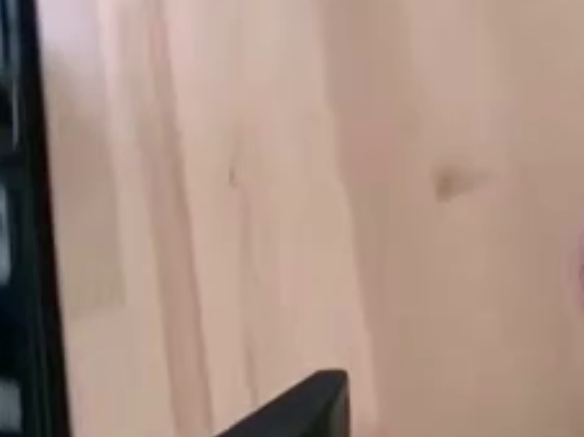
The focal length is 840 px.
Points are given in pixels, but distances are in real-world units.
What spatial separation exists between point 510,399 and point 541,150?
116 millimetres

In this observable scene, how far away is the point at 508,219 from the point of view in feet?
1.243

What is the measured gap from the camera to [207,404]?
44.4cm

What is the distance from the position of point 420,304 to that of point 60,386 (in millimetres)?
220

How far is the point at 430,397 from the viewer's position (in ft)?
1.249

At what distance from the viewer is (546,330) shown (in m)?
0.359

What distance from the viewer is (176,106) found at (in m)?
0.492

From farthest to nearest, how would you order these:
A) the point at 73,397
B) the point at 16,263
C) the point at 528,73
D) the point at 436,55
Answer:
the point at 16,263 > the point at 73,397 > the point at 436,55 > the point at 528,73

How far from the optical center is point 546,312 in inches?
14.18

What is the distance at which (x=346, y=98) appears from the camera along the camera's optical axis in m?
0.437

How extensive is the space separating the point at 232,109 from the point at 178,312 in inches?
4.44

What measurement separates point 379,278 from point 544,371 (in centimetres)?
9.4

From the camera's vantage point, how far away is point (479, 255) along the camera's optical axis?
38.2 centimetres

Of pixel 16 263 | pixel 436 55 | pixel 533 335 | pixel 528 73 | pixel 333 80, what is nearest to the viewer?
pixel 533 335

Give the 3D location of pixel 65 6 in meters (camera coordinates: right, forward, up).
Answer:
(-0.131, 0.551, 0.127)

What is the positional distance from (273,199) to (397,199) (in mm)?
70

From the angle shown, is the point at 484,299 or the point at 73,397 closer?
the point at 484,299

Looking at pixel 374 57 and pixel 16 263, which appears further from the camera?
pixel 16 263

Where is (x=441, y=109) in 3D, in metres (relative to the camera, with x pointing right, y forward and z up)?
(0.074, 0.408, 0.054)

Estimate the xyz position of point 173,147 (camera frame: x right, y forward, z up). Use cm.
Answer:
(-6.2, 48.7, 3.8)

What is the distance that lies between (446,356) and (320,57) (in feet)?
0.565

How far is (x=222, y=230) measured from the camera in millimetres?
460

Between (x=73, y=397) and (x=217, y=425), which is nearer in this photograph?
(x=217, y=425)
